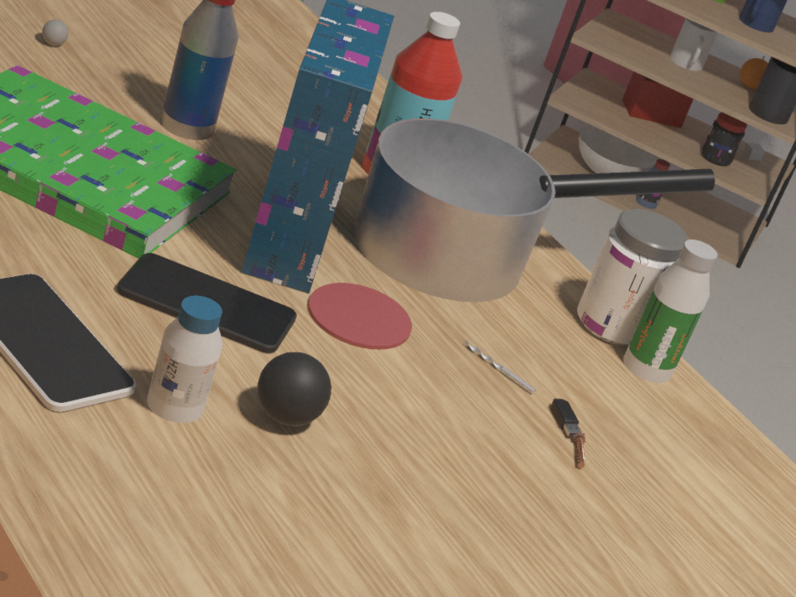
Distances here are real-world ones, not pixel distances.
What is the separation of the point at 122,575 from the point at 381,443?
27.1 centimetres

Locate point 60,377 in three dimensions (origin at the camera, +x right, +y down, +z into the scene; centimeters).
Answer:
(-25.0, 5.9, 121.2)

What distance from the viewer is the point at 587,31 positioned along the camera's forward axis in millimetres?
3394

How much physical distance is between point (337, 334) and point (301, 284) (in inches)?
2.70

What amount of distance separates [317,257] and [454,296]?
147mm

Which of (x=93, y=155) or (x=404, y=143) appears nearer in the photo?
(x=93, y=155)

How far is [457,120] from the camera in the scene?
358.3 cm

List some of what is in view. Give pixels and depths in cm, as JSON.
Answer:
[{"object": "plug", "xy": [565, 416], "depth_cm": 135.9}]

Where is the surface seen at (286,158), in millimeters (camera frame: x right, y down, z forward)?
(-93, -116, 1357)

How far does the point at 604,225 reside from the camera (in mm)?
3368

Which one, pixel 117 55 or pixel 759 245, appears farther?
pixel 759 245

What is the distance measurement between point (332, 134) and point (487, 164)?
11.01 inches

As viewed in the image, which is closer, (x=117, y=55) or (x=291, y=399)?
(x=291, y=399)

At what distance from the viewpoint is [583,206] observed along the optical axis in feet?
11.187

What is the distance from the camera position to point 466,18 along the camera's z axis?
409.8cm

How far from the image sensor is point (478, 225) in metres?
1.438

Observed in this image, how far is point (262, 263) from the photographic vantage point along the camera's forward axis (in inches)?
55.53

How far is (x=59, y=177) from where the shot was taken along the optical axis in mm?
1413
